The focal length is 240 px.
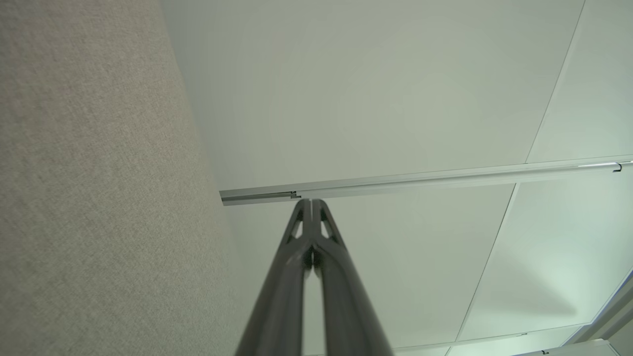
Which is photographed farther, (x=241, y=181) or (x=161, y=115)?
(x=241, y=181)

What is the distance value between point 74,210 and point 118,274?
59 millimetres

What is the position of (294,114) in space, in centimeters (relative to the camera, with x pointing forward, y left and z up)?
(61.1, 5.2, 14.3)

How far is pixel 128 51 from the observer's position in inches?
7.82

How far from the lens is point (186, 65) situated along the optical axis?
0.548 meters

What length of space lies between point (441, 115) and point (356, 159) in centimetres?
23.8

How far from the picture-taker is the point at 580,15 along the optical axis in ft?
1.669

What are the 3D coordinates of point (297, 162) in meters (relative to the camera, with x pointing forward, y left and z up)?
(0.676, 0.048, 0.028)

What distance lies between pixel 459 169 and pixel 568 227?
0.523 metres

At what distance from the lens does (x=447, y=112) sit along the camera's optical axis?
60.8 cm

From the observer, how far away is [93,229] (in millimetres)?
156

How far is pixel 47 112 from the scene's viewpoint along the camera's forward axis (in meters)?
0.131

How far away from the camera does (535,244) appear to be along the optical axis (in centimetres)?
83.4

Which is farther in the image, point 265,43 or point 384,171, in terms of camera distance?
point 384,171

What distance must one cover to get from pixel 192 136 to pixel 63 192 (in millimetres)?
176

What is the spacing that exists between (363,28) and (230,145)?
1.397 feet

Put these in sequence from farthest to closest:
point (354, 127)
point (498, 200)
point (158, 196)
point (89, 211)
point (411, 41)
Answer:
point (498, 200) → point (354, 127) → point (411, 41) → point (158, 196) → point (89, 211)

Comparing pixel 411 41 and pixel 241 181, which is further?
pixel 241 181

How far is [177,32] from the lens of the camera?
51.4 centimetres

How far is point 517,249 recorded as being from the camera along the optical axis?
0.844 metres

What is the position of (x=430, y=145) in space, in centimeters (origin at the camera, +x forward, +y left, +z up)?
(65.0, -30.8, 7.3)

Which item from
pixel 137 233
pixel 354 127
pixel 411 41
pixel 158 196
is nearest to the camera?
pixel 137 233

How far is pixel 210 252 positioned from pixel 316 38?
0.471 metres
